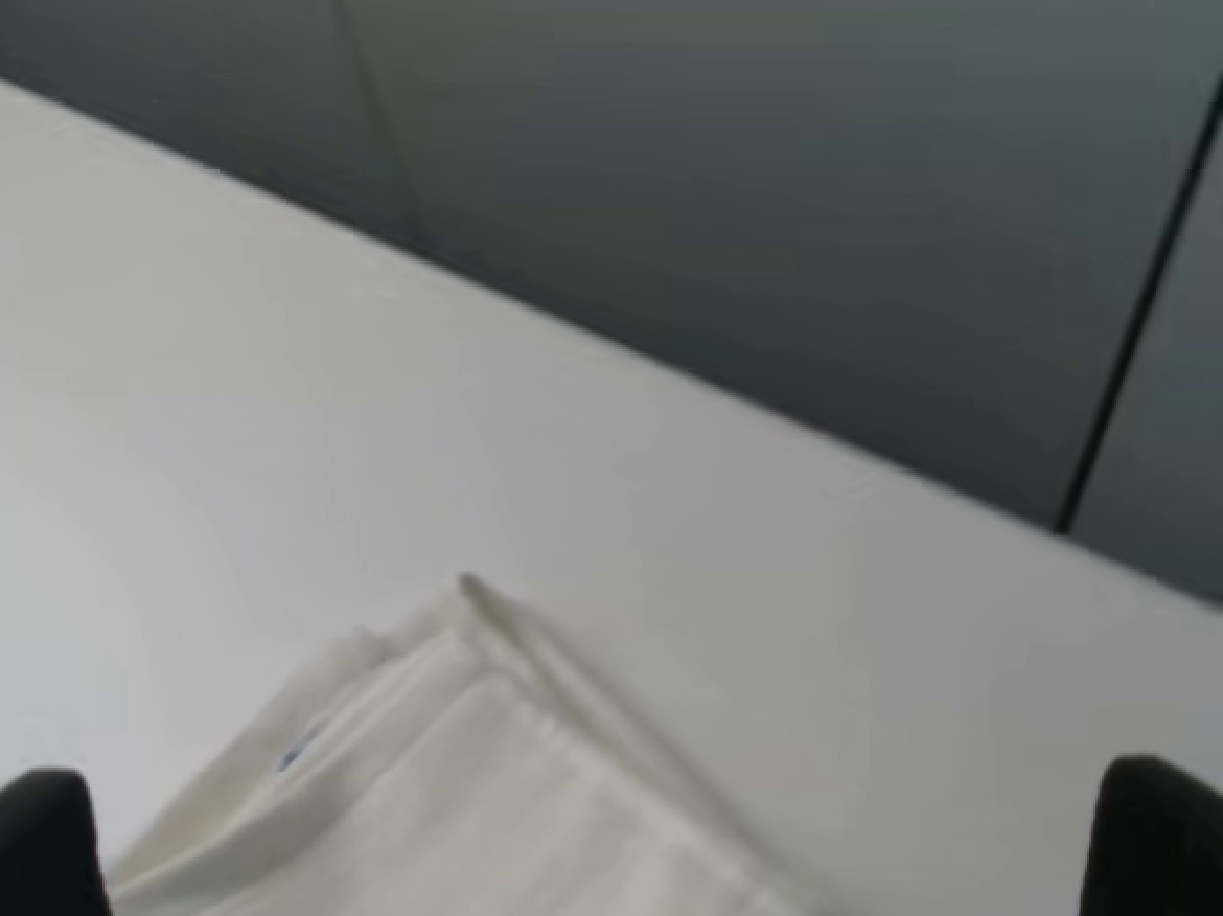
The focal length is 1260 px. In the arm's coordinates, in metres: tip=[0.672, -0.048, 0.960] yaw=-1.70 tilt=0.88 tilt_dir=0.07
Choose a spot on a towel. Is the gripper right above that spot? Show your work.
Towel: pixel (490, 827)
Where the gripper would land: below the picture
Error right in the picture ~ -0.069 m
Error up in the picture ~ 0.041 m
Picture right, in the arm's axes = (cos(yaw), sin(yaw)) = (cos(-1.70), sin(-1.70)) = (-0.129, -0.992)
Picture up, in the arm's axes = (-sin(yaw), cos(yaw)) = (0.992, -0.129)
Move = error right * picture right + error up * picture up = -0.069 * (-0.129, -0.992) + 0.041 * (0.992, -0.129) = (0.050, 0.063) m
New position = tip + move = (0.672, -0.048) + (0.050, 0.063) = (0.722, 0.015) m
Distance to move = sqrt(0.050**2 + 0.063**2) = 0.080 m
Lined up (within 0.02 m)? 0.080 >= 0.02, so no
